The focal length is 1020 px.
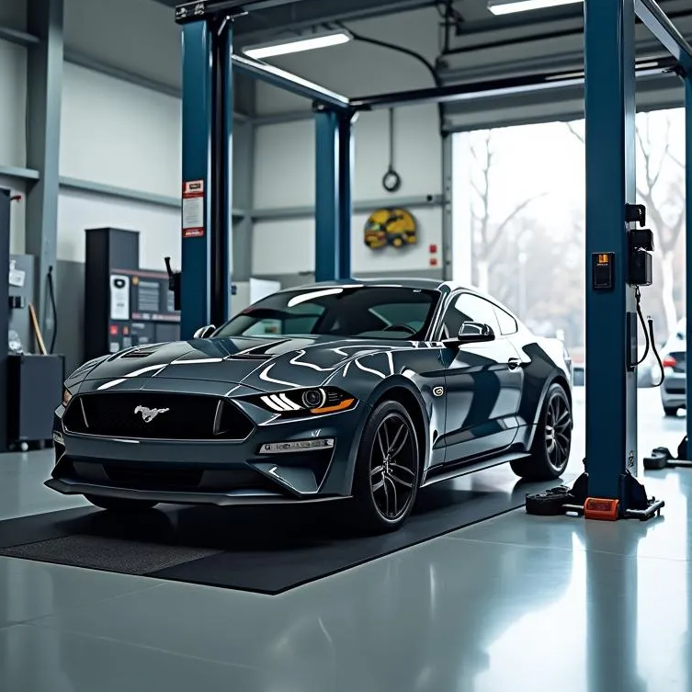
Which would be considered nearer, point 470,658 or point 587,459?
point 470,658

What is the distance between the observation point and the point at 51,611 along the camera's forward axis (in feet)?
11.5

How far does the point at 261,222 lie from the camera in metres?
16.2

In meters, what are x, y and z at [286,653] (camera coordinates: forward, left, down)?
(3.04, 0.18, 0.91)

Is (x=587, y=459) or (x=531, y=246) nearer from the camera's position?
(x=587, y=459)

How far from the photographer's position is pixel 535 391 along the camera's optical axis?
6.59 meters

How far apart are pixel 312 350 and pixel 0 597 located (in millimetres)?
1870

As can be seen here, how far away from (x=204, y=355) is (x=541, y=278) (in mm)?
15841

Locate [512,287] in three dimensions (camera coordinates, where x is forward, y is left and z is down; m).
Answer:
(19.92, -3.26, -1.15)

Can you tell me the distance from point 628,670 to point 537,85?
6.71m

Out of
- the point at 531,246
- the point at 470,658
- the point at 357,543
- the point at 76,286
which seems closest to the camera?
the point at 470,658

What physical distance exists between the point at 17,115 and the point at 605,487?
888 cm

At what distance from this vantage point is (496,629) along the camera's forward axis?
332cm

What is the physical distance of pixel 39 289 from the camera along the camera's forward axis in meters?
11.5

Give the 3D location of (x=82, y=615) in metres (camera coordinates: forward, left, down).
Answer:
(3.47, 0.89, 0.91)

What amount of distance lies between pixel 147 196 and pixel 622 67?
30.6 ft

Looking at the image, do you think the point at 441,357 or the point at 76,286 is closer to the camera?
the point at 441,357

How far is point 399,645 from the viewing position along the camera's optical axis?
315 centimetres

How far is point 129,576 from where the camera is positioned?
405 centimetres

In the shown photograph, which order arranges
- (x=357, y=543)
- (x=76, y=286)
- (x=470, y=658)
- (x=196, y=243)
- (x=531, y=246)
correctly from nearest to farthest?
(x=470, y=658) < (x=357, y=543) < (x=196, y=243) < (x=76, y=286) < (x=531, y=246)

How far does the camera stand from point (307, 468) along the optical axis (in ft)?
14.7

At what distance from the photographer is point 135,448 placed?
179 inches

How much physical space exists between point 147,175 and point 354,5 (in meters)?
3.67
